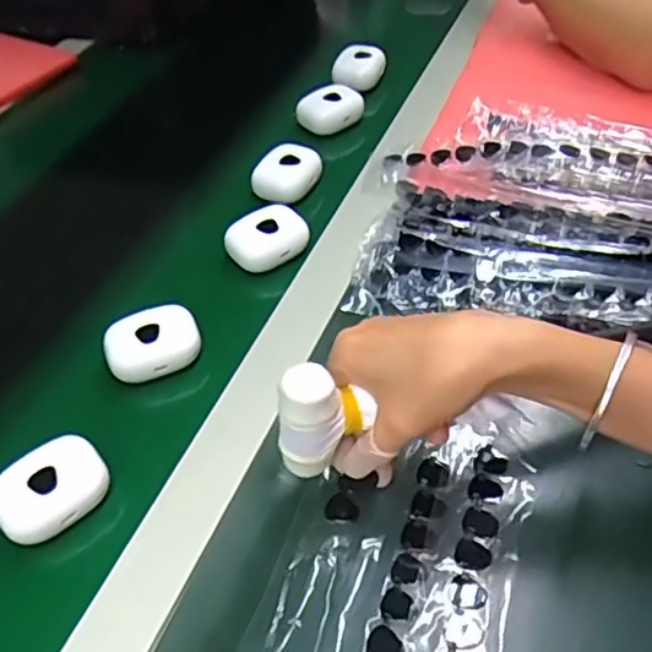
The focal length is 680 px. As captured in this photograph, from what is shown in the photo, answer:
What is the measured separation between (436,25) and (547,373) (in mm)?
674

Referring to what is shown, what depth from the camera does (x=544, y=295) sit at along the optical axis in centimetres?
42.1

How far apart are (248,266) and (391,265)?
0.374ft

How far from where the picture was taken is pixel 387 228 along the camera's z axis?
0.466 m

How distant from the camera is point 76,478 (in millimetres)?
370

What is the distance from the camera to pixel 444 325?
29.7 cm

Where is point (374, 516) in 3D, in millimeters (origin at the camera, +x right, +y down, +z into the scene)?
(26, 100, 361)

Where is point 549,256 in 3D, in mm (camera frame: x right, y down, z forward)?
(135, -42, 412)

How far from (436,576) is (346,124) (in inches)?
16.64

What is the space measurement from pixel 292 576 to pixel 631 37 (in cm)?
55.6

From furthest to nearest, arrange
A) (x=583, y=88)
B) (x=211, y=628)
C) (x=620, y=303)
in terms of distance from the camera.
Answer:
(x=583, y=88) → (x=620, y=303) → (x=211, y=628)

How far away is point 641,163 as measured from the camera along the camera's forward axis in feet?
1.618

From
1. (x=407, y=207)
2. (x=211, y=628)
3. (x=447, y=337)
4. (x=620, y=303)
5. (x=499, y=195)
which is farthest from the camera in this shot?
(x=499, y=195)

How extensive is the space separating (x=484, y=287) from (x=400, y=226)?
7.3 cm

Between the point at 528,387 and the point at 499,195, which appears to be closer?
the point at 528,387

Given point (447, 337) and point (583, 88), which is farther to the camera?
point (583, 88)

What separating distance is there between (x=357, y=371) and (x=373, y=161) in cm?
29.4

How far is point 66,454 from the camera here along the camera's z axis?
38.0cm

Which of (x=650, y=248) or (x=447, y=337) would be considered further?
(x=650, y=248)

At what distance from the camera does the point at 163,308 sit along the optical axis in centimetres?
44.6

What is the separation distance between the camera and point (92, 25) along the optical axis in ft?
2.534

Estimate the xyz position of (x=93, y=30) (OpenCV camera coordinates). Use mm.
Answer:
(-264, -337, 779)

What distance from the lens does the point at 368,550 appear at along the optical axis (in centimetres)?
34.4
